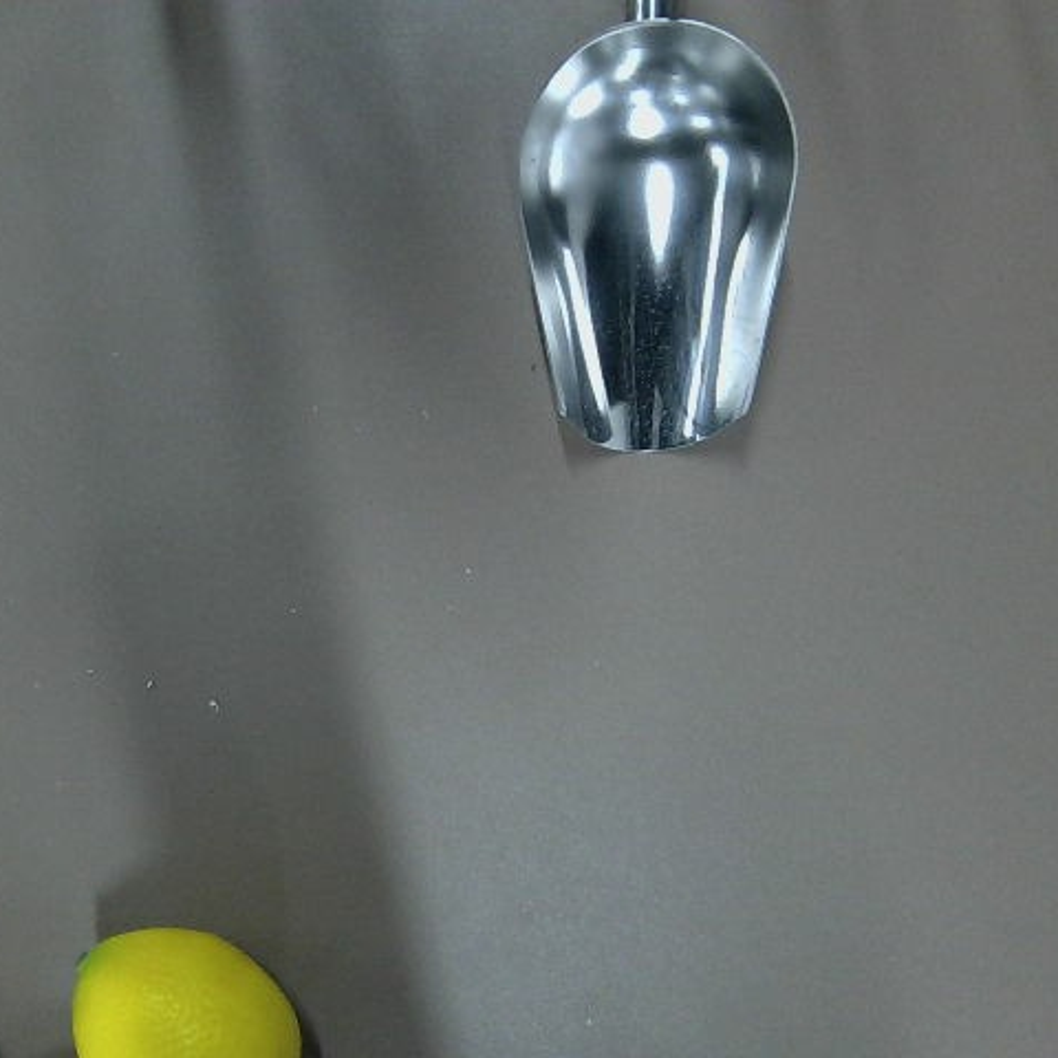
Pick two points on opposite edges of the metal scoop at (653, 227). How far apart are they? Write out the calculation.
Actual span ≈ 9.3 cm
Edge pixels: (523, 227), (787, 227)
Apparent span = 787 - 523 = 264 px
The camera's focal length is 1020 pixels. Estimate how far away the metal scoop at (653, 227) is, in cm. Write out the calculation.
Distance from the camera = focal length * actual span / apparent span = 1020 * 9.3 / 264 = 35.9 cm
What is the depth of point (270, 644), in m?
0.40
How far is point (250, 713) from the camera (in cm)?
40.4
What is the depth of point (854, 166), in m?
0.39
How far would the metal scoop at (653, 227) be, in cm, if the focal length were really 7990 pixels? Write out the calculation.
Distance from the camera = focal length * actual span / apparent span = 7990 * 9.3 / 264 = 281.5 cm
